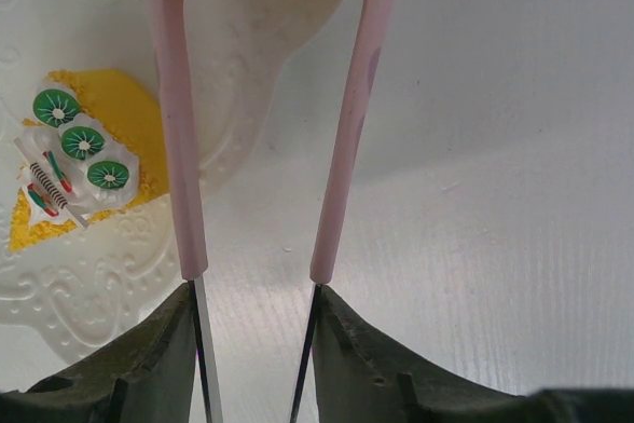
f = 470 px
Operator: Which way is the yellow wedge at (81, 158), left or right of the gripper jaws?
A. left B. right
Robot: A
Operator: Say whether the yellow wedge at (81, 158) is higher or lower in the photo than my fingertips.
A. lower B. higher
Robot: B
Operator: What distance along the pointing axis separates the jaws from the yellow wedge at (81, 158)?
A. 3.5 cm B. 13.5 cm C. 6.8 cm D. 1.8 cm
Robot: A
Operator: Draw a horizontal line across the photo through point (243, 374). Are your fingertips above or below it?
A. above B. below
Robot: A
